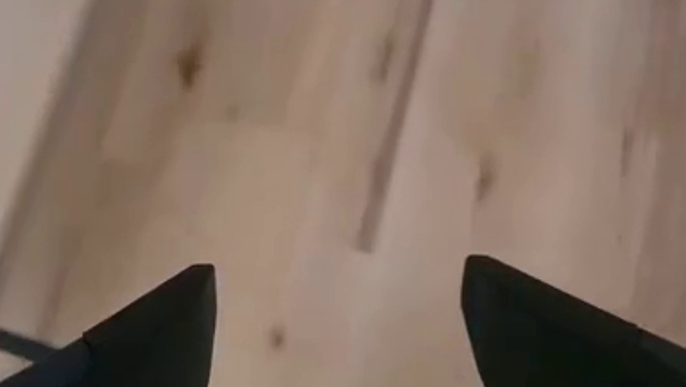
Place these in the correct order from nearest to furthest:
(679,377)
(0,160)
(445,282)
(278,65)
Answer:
(679,377) → (0,160) → (445,282) → (278,65)

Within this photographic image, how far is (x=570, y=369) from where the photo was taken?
7.5 centimetres

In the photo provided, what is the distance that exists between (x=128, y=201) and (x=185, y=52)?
3.93 inches

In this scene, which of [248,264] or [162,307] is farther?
[248,264]

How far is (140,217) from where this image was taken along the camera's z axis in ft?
1.108

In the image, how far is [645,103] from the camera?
0.333 m

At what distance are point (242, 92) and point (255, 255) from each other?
0.327 ft

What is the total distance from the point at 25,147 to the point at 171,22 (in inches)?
7.61

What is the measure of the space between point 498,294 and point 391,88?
26.3cm

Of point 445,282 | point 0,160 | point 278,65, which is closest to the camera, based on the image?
point 0,160

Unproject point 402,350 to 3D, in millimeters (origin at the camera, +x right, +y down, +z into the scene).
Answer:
(31, 84, 314)

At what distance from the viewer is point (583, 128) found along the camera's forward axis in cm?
33.2

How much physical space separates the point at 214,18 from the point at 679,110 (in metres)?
0.273

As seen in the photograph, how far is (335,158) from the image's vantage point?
0.337 meters

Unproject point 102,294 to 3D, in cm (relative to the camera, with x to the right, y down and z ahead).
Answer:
(-14.2, 6.0, 33.0)

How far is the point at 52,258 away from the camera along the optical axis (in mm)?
336

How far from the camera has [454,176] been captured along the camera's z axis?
0.331 m

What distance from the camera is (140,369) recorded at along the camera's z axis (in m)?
0.068

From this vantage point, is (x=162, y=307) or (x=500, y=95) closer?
(x=162, y=307)

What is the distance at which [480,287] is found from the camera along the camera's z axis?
99 mm

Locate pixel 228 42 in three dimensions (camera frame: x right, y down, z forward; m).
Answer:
(-0.072, -0.094, 0.357)

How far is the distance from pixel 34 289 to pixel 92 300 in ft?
0.126

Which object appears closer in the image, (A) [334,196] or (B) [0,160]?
(B) [0,160]
